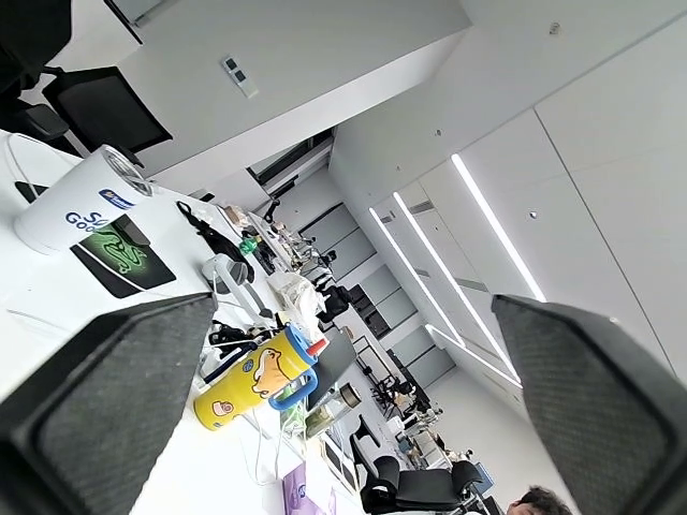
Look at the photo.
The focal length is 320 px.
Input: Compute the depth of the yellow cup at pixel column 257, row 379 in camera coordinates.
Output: 54.2 centimetres
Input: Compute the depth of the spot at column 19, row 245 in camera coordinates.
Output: 44.1 centimetres
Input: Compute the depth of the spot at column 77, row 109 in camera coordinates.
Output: 145.6 centimetres
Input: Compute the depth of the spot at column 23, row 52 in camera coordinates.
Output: 108.9 centimetres
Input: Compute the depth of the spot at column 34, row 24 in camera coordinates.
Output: 109.6 centimetres
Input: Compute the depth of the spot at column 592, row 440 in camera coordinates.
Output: 5.7 centimetres
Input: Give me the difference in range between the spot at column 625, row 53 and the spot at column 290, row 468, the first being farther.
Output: 88.8 centimetres
